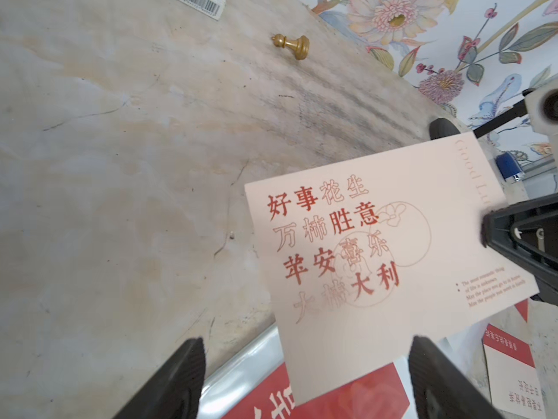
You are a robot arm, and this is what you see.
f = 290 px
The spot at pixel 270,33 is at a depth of 329 millimeters.
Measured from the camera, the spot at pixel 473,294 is 132 millimeters away.
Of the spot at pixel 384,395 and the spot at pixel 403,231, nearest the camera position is the spot at pixel 403,231.
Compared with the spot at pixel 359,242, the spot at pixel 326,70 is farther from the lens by 233 millimeters.
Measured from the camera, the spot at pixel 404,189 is 142 millimeters away.
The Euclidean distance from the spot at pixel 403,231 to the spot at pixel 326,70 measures 293 millimeters.
